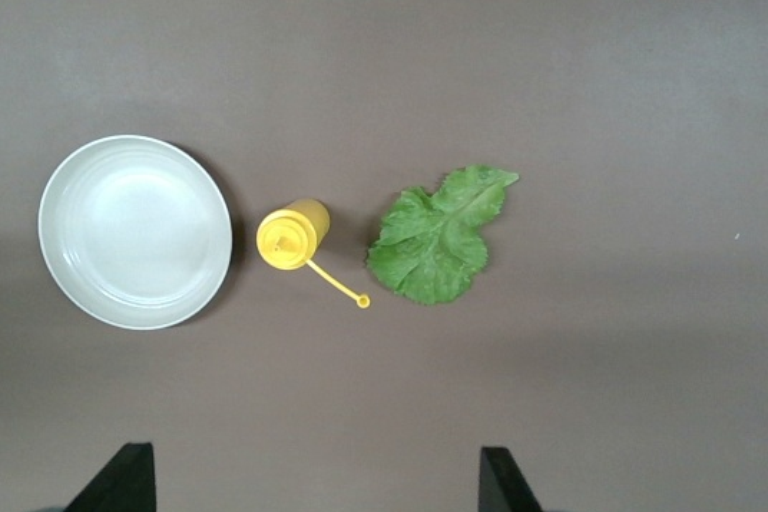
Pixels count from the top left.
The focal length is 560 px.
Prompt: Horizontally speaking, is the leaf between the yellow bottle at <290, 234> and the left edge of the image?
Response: no

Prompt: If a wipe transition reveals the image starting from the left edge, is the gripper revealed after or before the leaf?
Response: before

